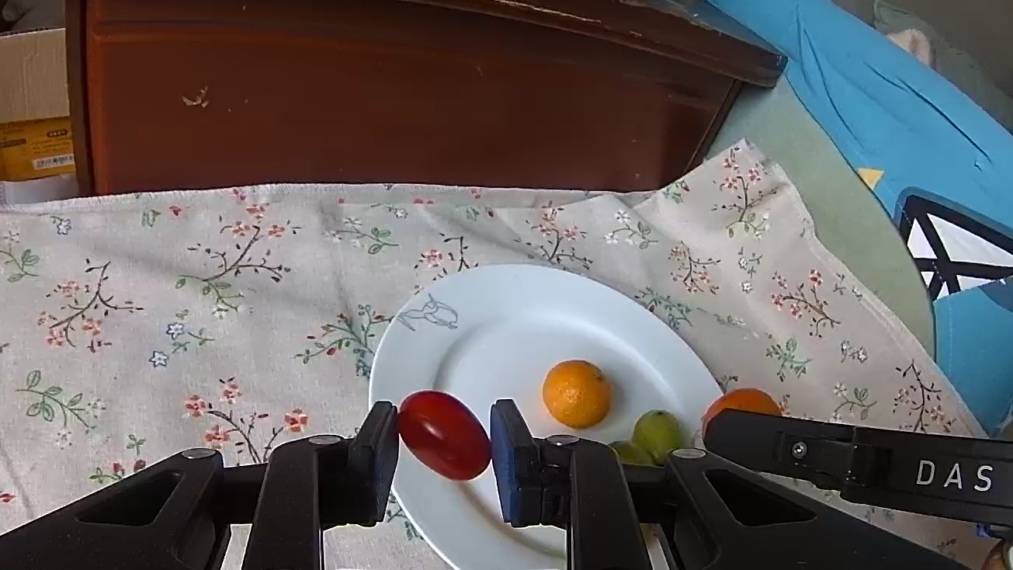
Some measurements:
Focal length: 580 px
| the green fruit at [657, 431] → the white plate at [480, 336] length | 102 millimetres |
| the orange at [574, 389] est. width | 31 millimetres |
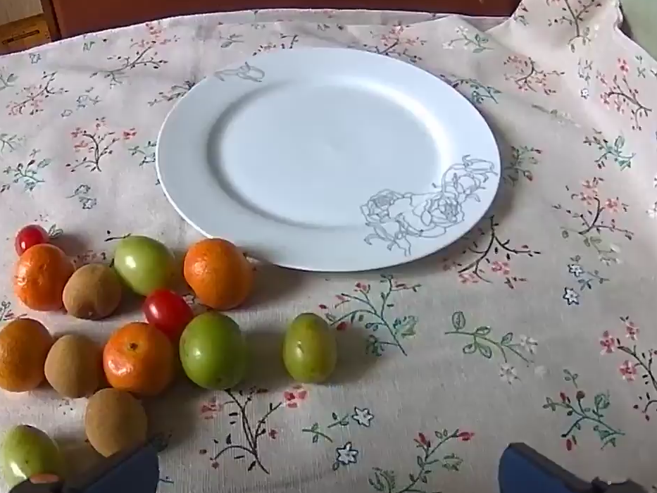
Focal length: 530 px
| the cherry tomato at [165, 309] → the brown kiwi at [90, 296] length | 38 millimetres |
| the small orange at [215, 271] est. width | 28 millimetres |
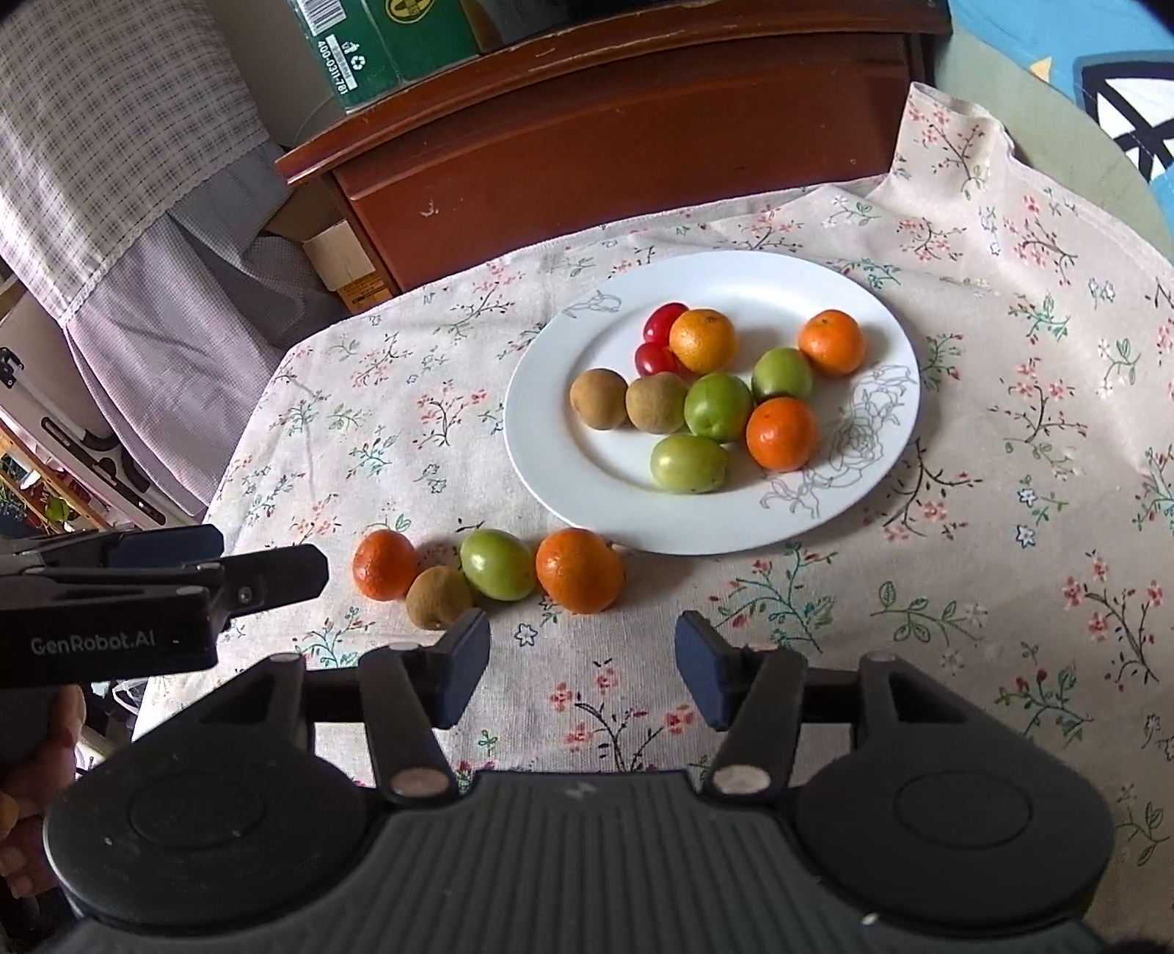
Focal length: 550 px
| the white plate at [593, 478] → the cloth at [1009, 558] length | 177 millimetres |
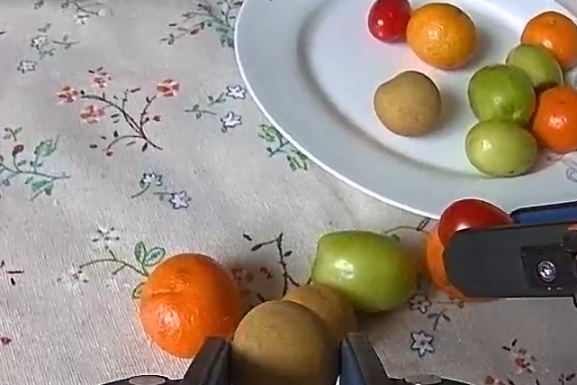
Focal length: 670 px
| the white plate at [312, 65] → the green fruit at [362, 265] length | 120 millimetres |
